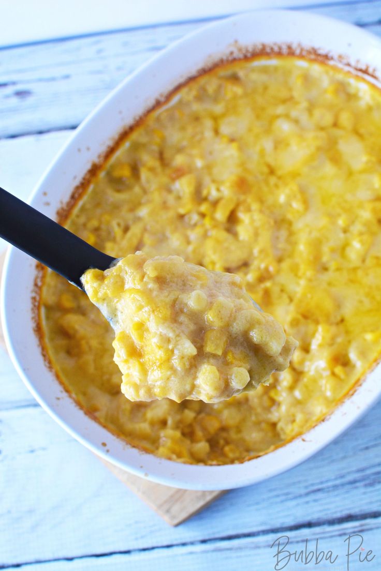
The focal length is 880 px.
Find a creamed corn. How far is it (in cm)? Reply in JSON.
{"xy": [186, 330], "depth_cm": 36.7}
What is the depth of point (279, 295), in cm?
46.0
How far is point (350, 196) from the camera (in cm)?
47.4
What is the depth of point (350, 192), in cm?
47.5
